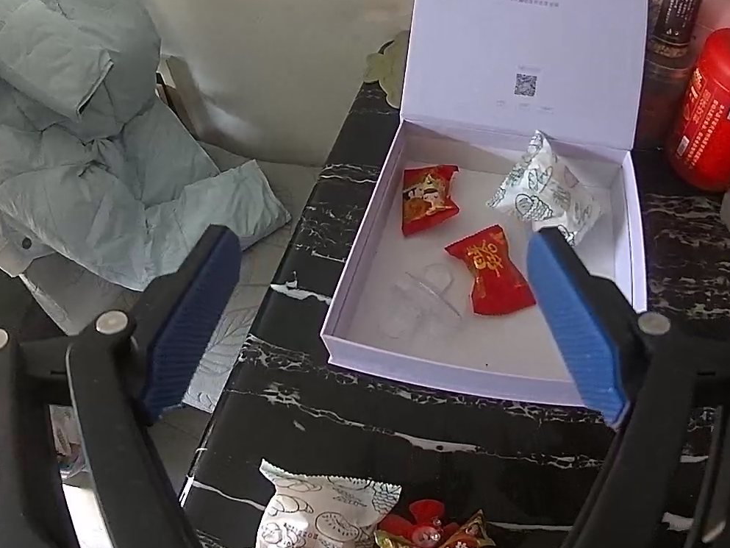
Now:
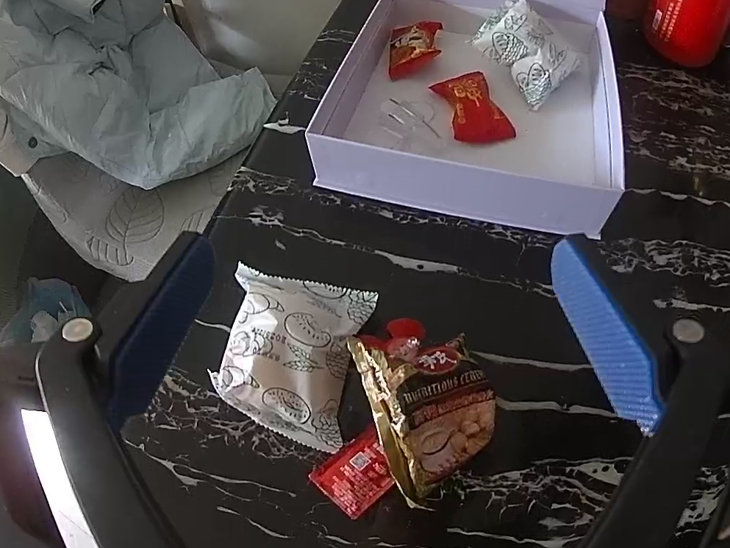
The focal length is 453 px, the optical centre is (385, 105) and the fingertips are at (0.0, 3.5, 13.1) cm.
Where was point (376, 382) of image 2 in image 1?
out of view
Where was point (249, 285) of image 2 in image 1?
[277, 484]
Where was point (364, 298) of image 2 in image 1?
[387, 490]
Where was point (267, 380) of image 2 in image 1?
out of view
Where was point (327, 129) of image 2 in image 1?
[341, 314]
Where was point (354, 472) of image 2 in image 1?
out of view
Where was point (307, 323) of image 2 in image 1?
[336, 522]
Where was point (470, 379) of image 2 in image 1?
out of view
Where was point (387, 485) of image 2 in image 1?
out of view
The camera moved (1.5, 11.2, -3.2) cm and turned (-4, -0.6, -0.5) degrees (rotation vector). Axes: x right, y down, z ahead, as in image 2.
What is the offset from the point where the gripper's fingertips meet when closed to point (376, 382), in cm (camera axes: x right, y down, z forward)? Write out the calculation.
Match in image 1: out of view, so can't triangulate
Depth ≈ 20.3 cm
Right of the camera ≈ -0.5 cm
Down from the camera ≈ 14.4 cm
Offset = (right, down, depth) - fingertips = (-0.5, 14.4, 20.3) - (0.0, 3.5, 13.1) = (-0.5, 10.9, 7.2) cm
Between the fingers? no
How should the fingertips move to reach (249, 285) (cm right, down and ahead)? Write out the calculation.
Match in image 1: (277, 484)
Lens distortion: too large to triangulate
Depth ≈ 24.8 cm
Right of the camera ≈ -8.2 cm
Down from the camera ≈ 10.8 cm
Offset = (right, down, depth) - fingertips = (-8.2, 10.8, 24.8) - (0.0, 3.5, 13.1) = (-8.2, 7.3, 11.7) cm
Between the fingers? no
